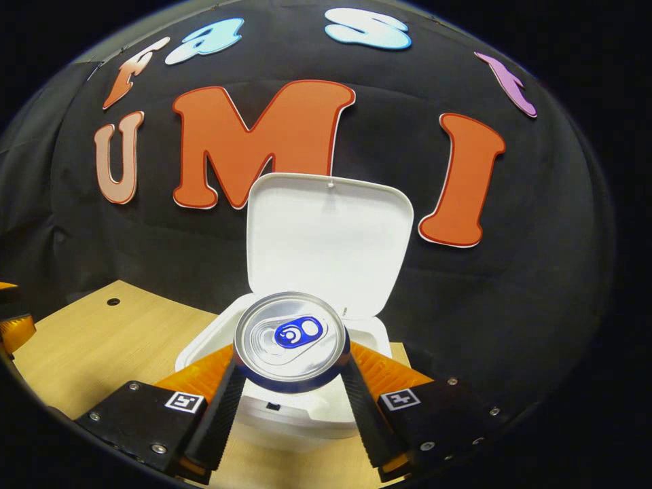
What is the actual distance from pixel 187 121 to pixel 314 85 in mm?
256

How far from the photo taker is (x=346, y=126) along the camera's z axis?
0.316 meters

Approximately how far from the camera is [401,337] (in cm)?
53.7

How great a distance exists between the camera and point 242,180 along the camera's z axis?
0.366 metres

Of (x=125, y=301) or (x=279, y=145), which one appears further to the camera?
(x=125, y=301)

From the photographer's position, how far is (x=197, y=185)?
0.374 m

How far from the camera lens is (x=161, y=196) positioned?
0.394 meters

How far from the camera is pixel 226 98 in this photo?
286 millimetres

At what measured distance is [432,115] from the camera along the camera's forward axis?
28.8 cm

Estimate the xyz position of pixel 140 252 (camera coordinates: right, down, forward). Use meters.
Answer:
(-0.562, 0.023, 0.497)

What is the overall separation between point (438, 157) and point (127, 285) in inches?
42.75

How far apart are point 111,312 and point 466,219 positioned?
3.334 ft

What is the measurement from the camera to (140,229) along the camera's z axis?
0.451m

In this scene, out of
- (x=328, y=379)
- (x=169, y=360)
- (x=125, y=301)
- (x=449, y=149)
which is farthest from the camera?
(x=125, y=301)

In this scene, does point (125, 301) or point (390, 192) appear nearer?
point (390, 192)

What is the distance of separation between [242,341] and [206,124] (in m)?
0.420

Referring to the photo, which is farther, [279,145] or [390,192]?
[279,145]

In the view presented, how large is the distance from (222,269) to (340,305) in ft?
1.119

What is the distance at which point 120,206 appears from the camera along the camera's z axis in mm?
418

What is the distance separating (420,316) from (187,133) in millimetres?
706

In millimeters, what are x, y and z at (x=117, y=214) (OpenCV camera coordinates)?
(-625, -113, 434)

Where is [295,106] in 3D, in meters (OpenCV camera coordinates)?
(-0.038, -0.264, 0.298)

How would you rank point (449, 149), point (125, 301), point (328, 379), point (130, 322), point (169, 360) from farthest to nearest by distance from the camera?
point (125, 301) → point (130, 322) → point (169, 360) → point (449, 149) → point (328, 379)
